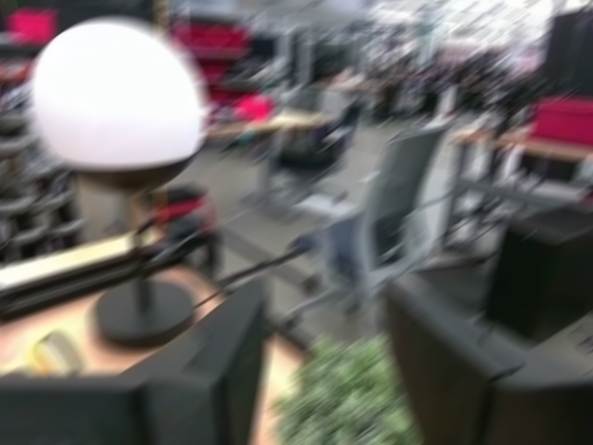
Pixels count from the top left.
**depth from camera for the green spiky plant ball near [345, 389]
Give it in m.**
0.31 m.

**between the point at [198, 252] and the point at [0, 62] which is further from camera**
The point at [0, 62].

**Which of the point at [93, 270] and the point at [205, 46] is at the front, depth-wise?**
The point at [93, 270].

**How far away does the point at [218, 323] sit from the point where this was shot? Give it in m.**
0.07 m.

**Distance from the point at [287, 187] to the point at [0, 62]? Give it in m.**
2.16 m.

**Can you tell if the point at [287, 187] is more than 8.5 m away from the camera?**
No.

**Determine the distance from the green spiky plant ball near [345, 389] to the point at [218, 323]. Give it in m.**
0.26 m.

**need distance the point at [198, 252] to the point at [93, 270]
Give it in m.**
0.19 m.

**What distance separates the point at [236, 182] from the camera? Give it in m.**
3.88 m.

